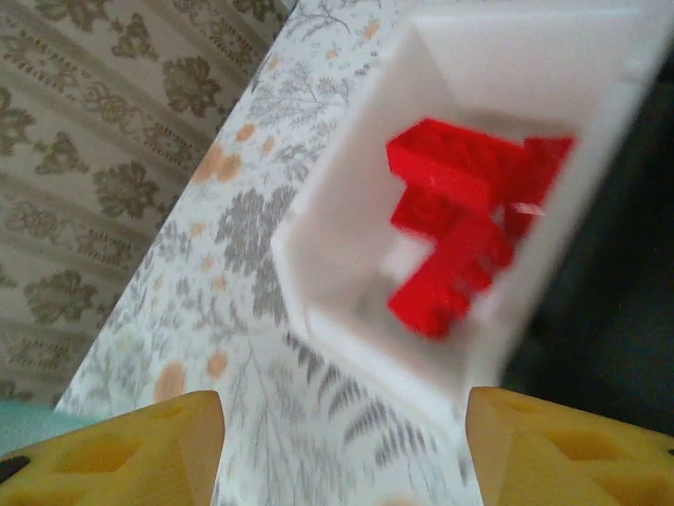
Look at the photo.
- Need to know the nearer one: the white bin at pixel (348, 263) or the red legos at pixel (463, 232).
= red legos
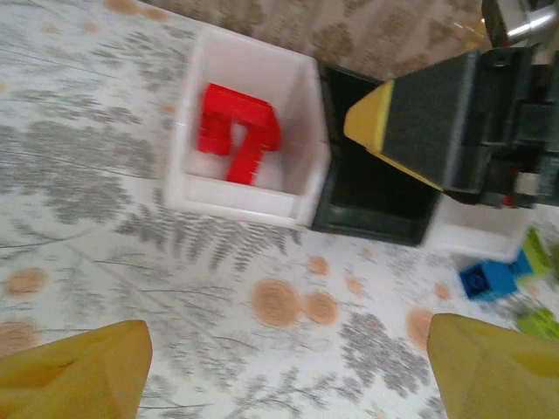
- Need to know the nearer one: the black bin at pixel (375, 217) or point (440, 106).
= point (440, 106)
